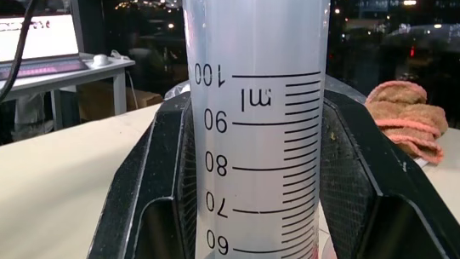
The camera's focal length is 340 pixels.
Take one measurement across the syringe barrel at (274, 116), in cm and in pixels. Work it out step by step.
Real span ≈ 2.9 cm
Opposite edges: (194, 116), (320, 116)
Span in pixels = 320 − 194 = 126 px
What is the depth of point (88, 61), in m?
1.255
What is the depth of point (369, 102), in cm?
57.2
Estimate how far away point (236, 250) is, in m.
0.079
